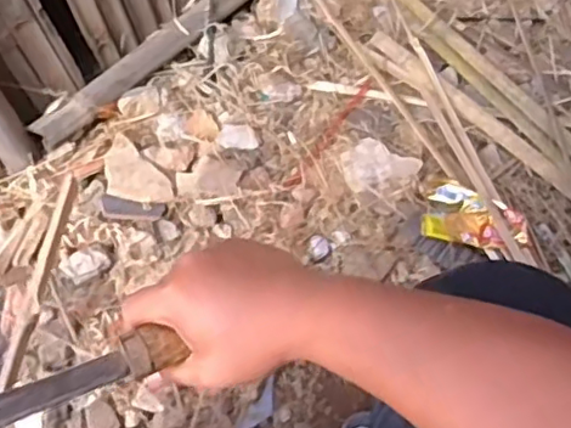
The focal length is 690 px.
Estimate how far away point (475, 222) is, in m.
0.935
